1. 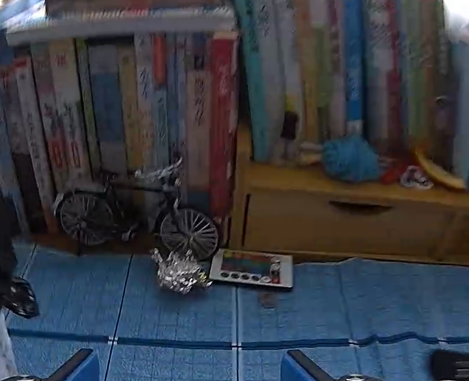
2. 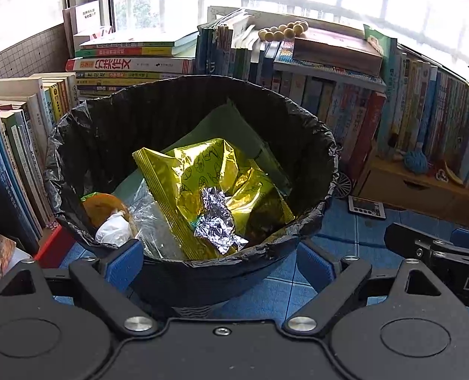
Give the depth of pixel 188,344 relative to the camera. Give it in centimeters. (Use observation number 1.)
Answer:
About 36 cm.
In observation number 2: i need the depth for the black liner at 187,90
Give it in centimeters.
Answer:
It's 36 cm away.
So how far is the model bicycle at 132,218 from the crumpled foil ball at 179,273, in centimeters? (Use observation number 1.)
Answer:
Looks like 8 cm.
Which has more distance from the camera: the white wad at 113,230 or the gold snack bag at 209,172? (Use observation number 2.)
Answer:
The gold snack bag.
